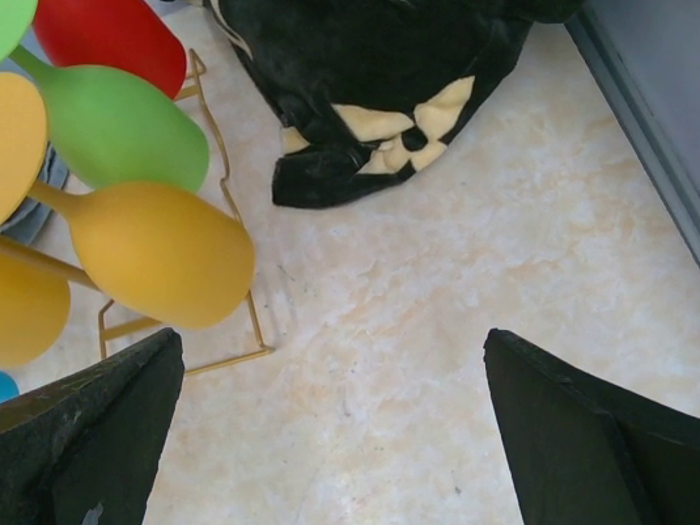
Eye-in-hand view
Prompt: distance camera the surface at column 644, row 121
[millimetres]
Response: 524

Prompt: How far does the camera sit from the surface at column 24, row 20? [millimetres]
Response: 215

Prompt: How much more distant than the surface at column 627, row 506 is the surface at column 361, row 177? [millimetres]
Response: 444

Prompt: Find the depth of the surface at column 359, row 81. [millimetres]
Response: 452

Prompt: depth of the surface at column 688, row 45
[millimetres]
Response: 473

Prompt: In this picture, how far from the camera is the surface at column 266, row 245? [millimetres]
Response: 537

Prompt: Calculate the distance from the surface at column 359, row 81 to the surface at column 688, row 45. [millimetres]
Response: 310

